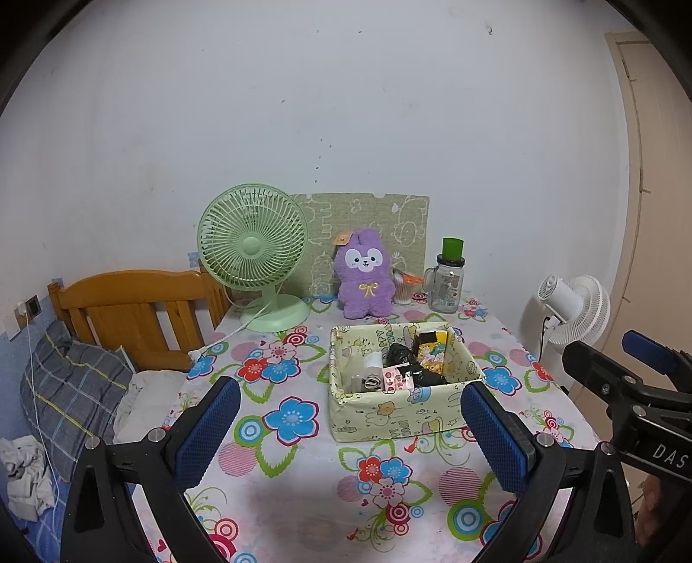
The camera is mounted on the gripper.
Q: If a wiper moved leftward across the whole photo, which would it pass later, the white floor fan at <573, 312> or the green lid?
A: the green lid
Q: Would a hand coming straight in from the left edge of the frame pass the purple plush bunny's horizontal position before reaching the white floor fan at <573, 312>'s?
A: yes
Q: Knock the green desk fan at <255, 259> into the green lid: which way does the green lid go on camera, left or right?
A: right
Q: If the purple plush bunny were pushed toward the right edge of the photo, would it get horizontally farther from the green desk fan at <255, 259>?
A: yes
